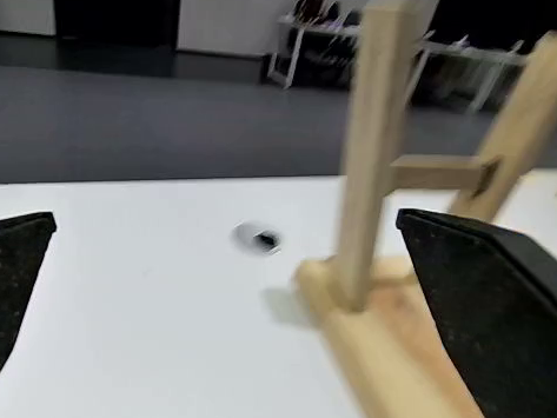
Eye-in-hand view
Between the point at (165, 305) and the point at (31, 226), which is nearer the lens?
The point at (31, 226)
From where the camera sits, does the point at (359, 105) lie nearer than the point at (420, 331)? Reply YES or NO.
YES
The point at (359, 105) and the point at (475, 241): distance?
191 millimeters
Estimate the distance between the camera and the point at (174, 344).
277 millimeters
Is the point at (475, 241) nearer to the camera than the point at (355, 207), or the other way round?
The point at (475, 241)
